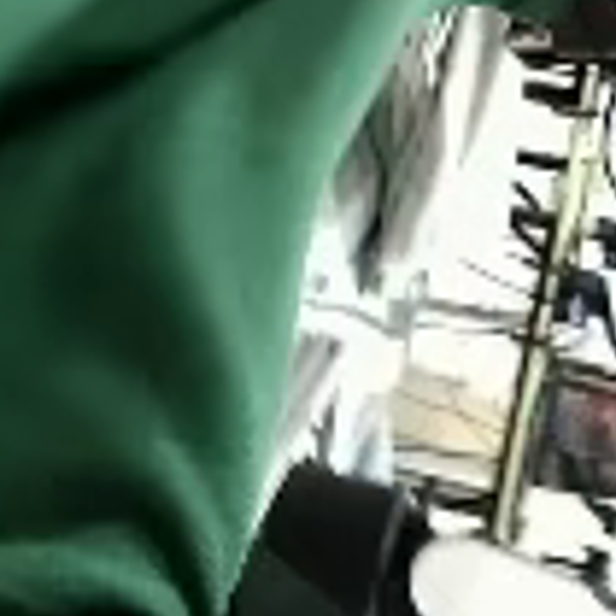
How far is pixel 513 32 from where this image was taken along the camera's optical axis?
920 mm

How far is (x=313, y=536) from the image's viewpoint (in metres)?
0.749

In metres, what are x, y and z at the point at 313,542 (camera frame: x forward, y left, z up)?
(0.747, -0.003, -0.125)

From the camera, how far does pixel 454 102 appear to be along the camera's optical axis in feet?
3.038

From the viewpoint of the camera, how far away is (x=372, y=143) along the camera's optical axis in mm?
943

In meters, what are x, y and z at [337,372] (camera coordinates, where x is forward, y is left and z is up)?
(0.905, -0.019, -0.041)

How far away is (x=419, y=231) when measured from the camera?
0.975 meters

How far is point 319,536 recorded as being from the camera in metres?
0.748

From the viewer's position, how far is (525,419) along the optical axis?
2912mm

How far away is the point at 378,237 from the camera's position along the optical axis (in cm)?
99.7

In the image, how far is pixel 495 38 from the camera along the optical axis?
92.1 centimetres
